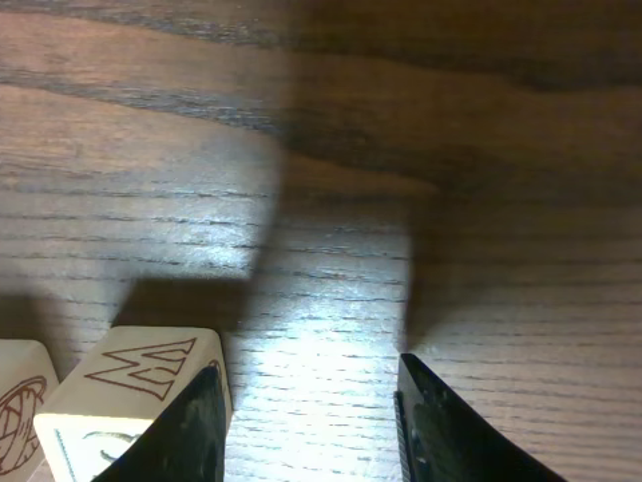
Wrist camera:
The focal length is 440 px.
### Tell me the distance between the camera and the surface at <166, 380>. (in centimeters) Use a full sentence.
Looking through the camera, the surface at <166, 380> is about 9.2 cm away.

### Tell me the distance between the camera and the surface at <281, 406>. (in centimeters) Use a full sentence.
Looking through the camera, the surface at <281, 406> is about 11.5 cm away.

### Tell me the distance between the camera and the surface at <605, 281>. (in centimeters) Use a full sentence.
Looking through the camera, the surface at <605, 281> is about 9.5 cm away.

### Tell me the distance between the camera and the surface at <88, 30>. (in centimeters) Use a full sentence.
Looking through the camera, the surface at <88, 30> is about 8.1 cm away.

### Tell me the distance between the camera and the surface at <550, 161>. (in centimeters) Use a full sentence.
Looking through the camera, the surface at <550, 161> is about 8.6 cm away.

